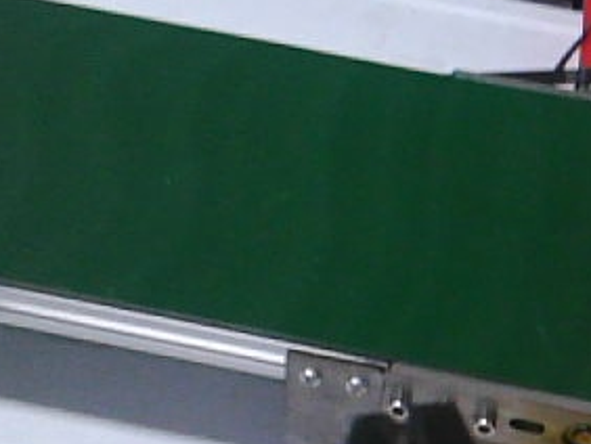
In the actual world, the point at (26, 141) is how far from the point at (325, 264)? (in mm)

126 millimetres

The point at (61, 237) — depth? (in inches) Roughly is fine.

14 inches

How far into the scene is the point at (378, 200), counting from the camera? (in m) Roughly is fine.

0.38 metres

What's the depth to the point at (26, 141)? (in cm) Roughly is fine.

40 centimetres

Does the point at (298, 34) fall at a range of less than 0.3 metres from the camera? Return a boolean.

false

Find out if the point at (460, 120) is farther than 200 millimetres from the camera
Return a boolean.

true

